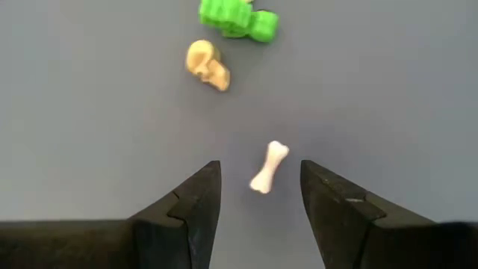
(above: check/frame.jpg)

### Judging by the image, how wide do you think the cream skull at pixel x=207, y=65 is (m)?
Around 0.015m, I'd say.

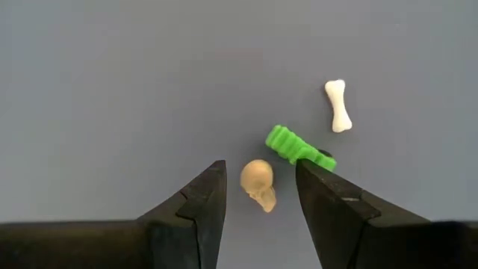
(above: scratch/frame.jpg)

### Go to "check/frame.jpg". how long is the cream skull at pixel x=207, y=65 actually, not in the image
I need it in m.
Approximately 0.023m.

